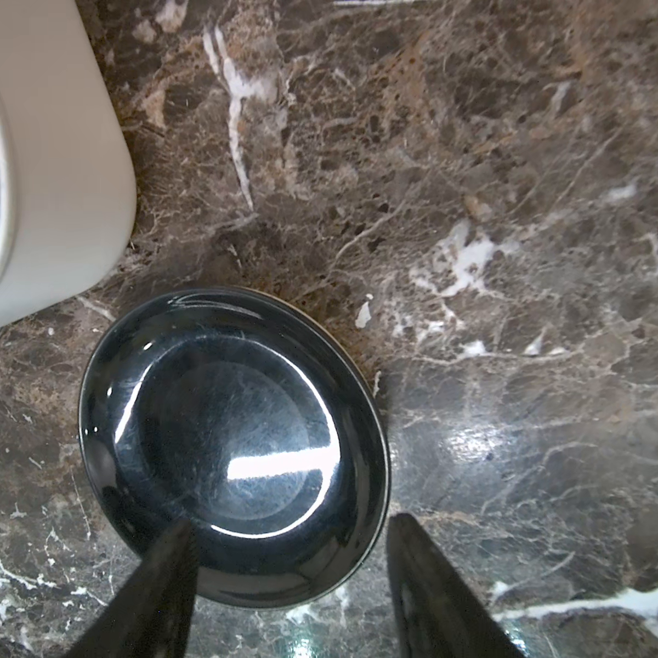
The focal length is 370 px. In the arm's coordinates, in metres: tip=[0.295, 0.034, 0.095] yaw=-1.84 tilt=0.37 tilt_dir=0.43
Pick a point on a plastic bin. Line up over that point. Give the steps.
Plastic bin: pixel (64, 170)
Going straight down, the gripper lands at: (327, 421)
Error right in the picture ≈ -0.081 m
Error up in the picture ≈ 0.092 m
Picture right, in the arm's axes = (cos(yaw), sin(yaw)) = (cos(-1.84), sin(-1.84)) = (-0.266, -0.964)
Picture up, in the arm's axes = (-sin(yaw), cos(yaw)) = (0.964, -0.266)
Move = error right · picture right + error up · picture up = -0.081 · (-0.266, -0.964) + 0.092 · (0.964, -0.266) = (0.110, 0.054) m
New position = tip + move = (0.295, 0.034) + (0.110, 0.054) = (0.405, 0.088) m
Length of the move = √(0.110² + 0.054²) = 0.123 m
Lined up to begin with (within 0.02 m)? 0.123 ≥ 0.02, so no
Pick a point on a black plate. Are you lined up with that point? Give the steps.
Black plate: pixel (231, 450)
Going straight down, the gripper lands at: (327, 421)
Error right in the picture ≈ -0.048 m
Error up in the picture ≈ -0.022 m
Picture right, in the arm's axes = (cos(yaw), sin(yaw)) = (cos(-1.84), sin(-1.84)) = (-0.266, -0.964)
Picture up, in the arm's axes = (-sin(yaw), cos(yaw)) = (0.964, -0.266)
Move = error right · picture right + error up · picture up = -0.048 · (-0.266, -0.964) + (-0.022) · (0.964, -0.266) = (-0.008, 0.052) m
New position = tip + move = (0.295, 0.034) + (-0.008, 0.052) = (0.287, 0.086) m
Length of the move = √((-0.008)² + 0.052²) = 0.053 m
Lined up (within 0.02 m)? 0.053 ≥ 0.02, so no
